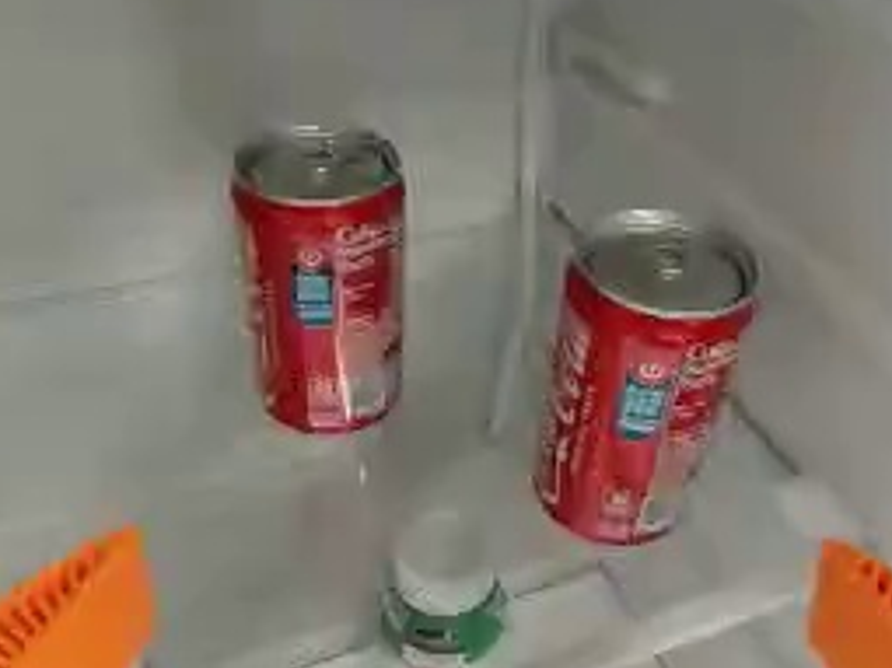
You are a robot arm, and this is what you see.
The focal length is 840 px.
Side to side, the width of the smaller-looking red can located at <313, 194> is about 5 centimetres.
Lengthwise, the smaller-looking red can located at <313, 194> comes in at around 11 centimetres.
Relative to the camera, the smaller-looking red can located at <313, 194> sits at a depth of 26 centimetres.
